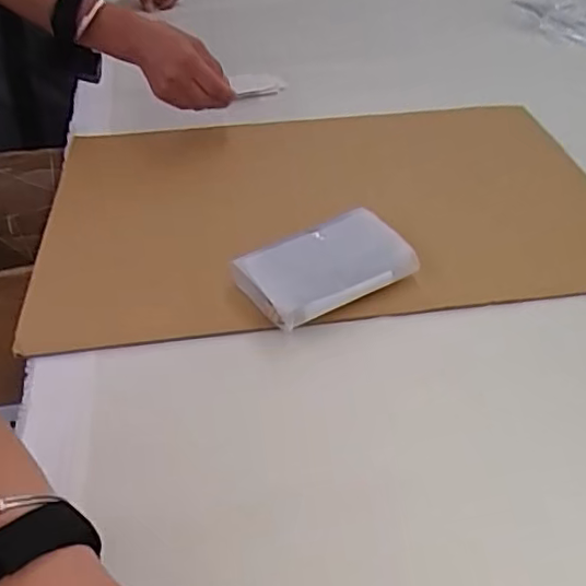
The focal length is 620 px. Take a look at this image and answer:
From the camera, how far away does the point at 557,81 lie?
3.331 feet

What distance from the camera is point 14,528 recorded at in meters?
0.274

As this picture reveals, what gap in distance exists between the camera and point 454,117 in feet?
2.570

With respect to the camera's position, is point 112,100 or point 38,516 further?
point 112,100

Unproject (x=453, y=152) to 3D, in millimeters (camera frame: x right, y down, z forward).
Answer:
(196, -167, 745)

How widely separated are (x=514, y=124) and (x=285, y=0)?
0.618 meters

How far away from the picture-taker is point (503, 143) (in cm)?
72.8

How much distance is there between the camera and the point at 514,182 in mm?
737

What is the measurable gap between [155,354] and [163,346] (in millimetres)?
10

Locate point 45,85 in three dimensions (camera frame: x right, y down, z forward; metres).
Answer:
(-0.378, -0.317, 1.007)

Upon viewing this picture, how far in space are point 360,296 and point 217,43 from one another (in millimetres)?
834

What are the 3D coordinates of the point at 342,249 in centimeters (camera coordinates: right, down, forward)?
(4.5, -3.5, 52.7)

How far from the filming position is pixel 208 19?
115.8 centimetres

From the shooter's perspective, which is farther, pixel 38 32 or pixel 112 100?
pixel 112 100

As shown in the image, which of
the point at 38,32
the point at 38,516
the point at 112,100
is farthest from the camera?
the point at 112,100

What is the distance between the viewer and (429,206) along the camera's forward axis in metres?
0.774

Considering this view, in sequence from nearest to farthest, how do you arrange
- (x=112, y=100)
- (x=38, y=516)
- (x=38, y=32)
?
(x=38, y=516) → (x=38, y=32) → (x=112, y=100)

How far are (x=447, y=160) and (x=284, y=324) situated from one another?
0.363 m

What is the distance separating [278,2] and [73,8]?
0.567 meters

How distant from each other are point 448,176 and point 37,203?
651 millimetres

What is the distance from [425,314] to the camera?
0.519 meters

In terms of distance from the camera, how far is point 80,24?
2.300ft
